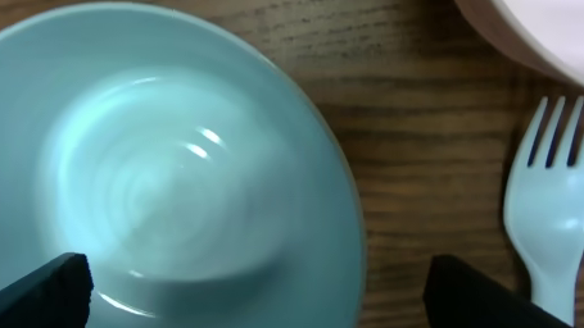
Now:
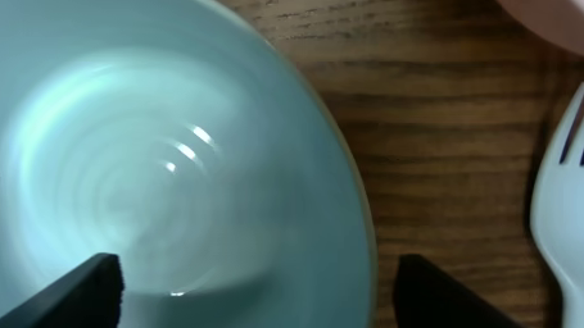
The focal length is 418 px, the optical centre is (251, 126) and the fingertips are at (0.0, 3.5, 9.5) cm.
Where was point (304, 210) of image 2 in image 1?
[306, 206]
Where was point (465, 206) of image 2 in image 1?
[447, 203]
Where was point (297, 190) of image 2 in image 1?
[297, 188]
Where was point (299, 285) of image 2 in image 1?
[301, 271]
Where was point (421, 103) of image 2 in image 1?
[409, 113]
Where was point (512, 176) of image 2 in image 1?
[488, 177]
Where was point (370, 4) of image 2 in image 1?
[364, 28]
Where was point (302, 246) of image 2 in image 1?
[304, 237]
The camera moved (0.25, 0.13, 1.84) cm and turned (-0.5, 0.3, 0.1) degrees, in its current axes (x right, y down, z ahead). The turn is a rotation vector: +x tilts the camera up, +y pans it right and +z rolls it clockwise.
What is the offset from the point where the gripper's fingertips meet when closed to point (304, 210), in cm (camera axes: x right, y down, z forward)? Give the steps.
In image 1: (306, 206)
Lens distortion: small
With the camera's turn undone = (306, 206) rotated by (0.5, -0.3, -0.1) degrees = (304, 202)
Disparity in y = 202 - 210 = -8 px, too small to triangulate
Depth by eye ~ 11.1 cm
Right of the camera = (x - centre x) * depth / focal length = (304 - 251) * 11.1 / 418 = 1.4 cm
Down from the camera = (y - centre y) * depth / focal length = (210 - 126) * 11.1 / 418 = 2.2 cm
Offset = (right, down, depth) - fingertips = (1.4, 2.2, 11.1) - (0.0, 3.5, 9.5) = (1.4, -1.3, 1.6) cm
Between the fingers? no
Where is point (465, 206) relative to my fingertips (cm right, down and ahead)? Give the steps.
In image 1: (447, 203)
Lens distortion: small
With the camera's turn undone = (447, 203) rotated by (0.5, -0.3, -0.1) degrees = (444, 199)
Disparity in x = 444 - 465 = -21 px
Pixels from centre = 444 - 251 = 193 px
Depth = (focal length * move right - pixels from centre * move ahead) / disparity = (418 * 0.25 - 193 * 1.84) / (-21) = (104.5 - 355.12) / (-21) = -250.62 / (-21) = 11.9 cm
Right of the camera = (x - centre x) * depth / focal length = (465 - 251) * 11.9 / 418 = 6.1 cm
Down from the camera = (y - centre y) * depth / focal length = (206 - 126) * 11.9 / 418 = 2.3 cm
Offset = (right, down, depth) - fingertips = (6.1, 2.3, 11.9) - (0.0, 3.5, 9.5) = (6.1, -1.2, 2.4) cm
Between the fingers? no
